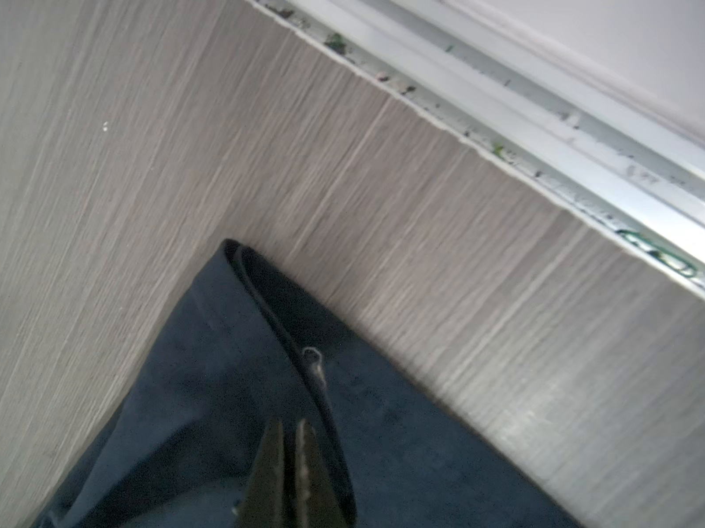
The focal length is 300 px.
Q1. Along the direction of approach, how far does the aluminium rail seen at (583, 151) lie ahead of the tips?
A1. 2.3 inches

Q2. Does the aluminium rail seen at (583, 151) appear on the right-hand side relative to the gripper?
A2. Yes

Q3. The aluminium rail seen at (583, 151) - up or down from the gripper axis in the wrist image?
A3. Up

